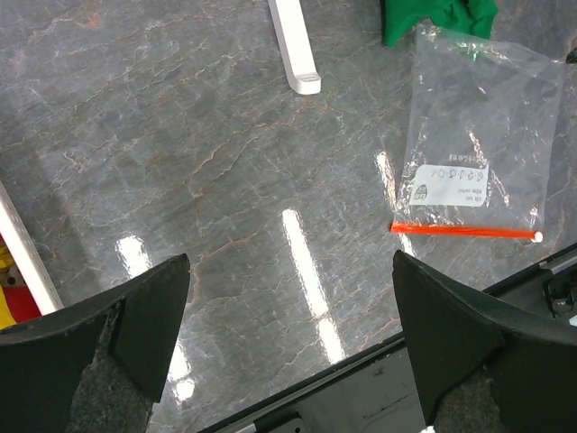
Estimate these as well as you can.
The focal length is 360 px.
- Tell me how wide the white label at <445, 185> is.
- around 5.3cm
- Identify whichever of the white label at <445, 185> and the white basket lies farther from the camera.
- the white label
